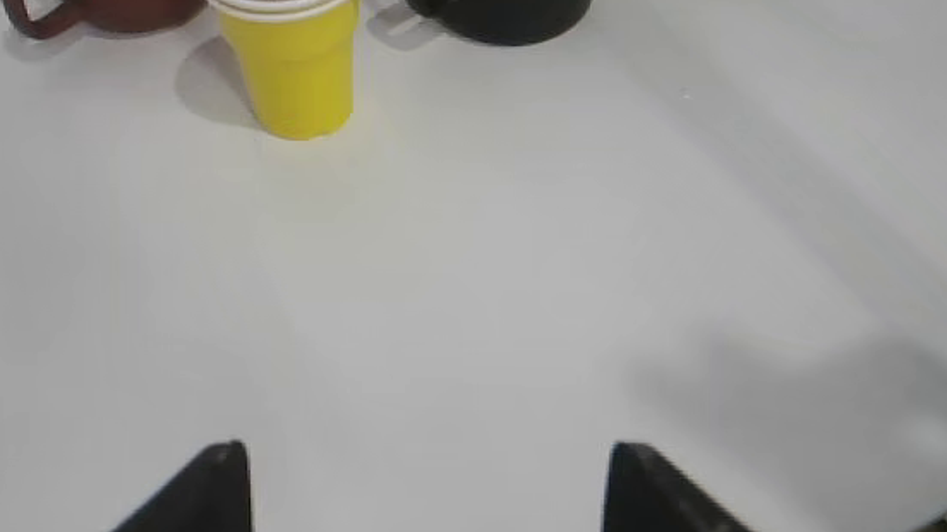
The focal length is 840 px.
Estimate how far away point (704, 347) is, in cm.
32.3
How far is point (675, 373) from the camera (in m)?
0.316
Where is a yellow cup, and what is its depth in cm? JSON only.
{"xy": [295, 47], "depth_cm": 35.3}
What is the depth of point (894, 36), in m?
0.432
